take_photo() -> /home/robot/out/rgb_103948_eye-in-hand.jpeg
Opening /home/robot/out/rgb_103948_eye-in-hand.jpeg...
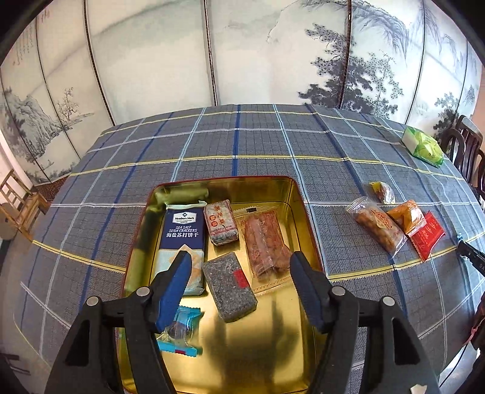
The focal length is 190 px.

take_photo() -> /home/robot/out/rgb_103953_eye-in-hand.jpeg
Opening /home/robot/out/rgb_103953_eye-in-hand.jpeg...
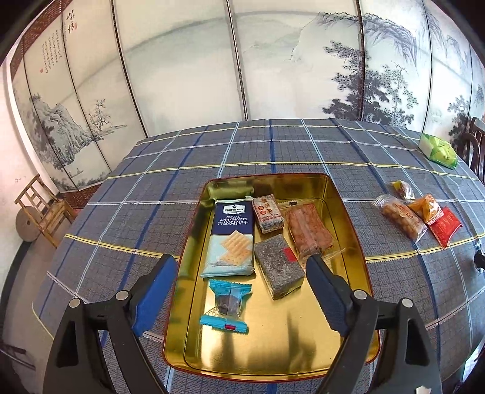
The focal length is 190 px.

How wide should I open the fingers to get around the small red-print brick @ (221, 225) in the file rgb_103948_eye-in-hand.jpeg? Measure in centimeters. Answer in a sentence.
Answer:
I'd put it at 3.2 cm.
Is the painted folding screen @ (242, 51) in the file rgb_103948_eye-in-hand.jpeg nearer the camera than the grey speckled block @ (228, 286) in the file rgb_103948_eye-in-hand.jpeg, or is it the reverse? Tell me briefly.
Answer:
Should be the grey speckled block.
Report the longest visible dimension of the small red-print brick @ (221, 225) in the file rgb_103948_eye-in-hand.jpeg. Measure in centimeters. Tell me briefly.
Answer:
Probably 5.2 cm.
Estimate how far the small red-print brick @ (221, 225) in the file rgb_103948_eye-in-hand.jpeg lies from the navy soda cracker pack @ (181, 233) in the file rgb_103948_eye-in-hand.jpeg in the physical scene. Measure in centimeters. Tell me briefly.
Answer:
About 4.8 cm.
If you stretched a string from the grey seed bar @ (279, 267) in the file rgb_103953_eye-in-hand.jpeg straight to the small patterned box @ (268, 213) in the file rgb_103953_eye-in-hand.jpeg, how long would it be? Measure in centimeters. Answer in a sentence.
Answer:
They're about 7.7 cm apart.
